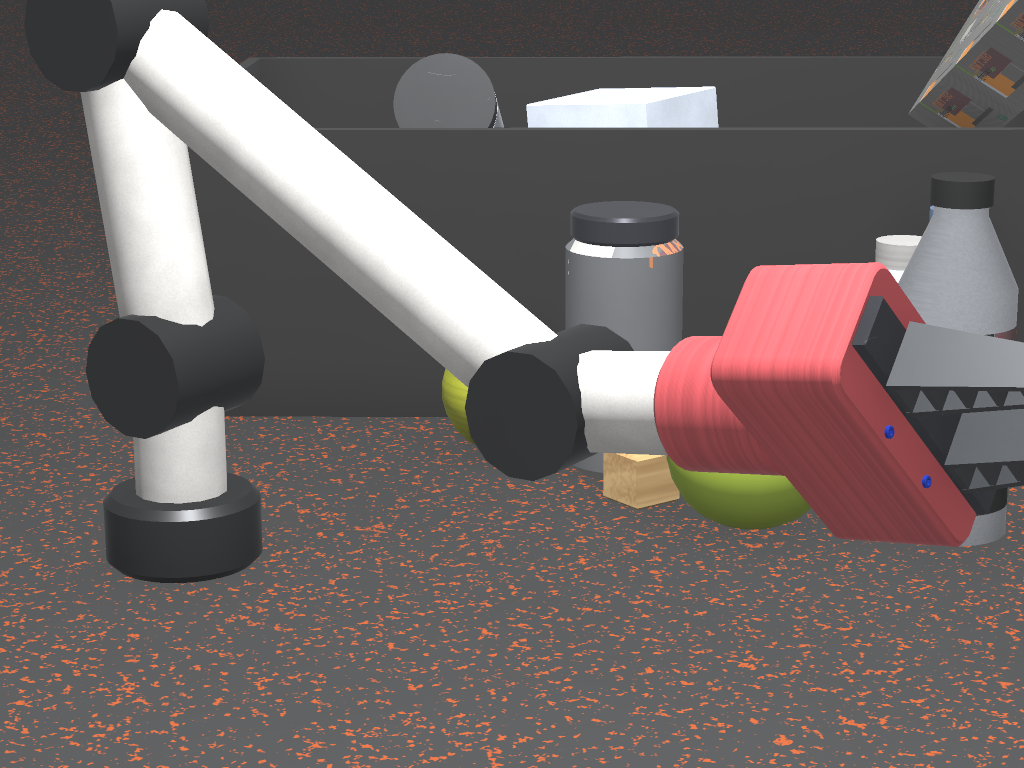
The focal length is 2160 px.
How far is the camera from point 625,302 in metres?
1.12

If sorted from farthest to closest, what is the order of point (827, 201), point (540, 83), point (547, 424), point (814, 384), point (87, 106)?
1. point (540, 83)
2. point (827, 201)
3. point (87, 106)
4. point (547, 424)
5. point (814, 384)

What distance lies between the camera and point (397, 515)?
1095 millimetres

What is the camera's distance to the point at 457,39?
11.557 ft

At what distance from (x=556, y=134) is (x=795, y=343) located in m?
0.47

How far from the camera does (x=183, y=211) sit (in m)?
0.98

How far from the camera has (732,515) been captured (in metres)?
1.05

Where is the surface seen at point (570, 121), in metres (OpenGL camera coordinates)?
(0.038, 0.170, -1.401)

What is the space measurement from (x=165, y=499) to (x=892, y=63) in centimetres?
80.2

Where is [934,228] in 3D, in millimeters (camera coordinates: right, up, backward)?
(201, 74, -1027)

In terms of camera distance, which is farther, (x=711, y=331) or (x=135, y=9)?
(x=711, y=331)

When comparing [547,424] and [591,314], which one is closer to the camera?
[547,424]

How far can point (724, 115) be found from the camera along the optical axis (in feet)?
5.30

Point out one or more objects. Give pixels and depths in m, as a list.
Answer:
- cube (638, 480): 1.095 m

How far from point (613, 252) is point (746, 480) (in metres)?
0.15

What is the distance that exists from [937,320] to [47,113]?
1.82 meters

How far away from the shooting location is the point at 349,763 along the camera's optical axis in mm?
806

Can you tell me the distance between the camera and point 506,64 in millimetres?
1612
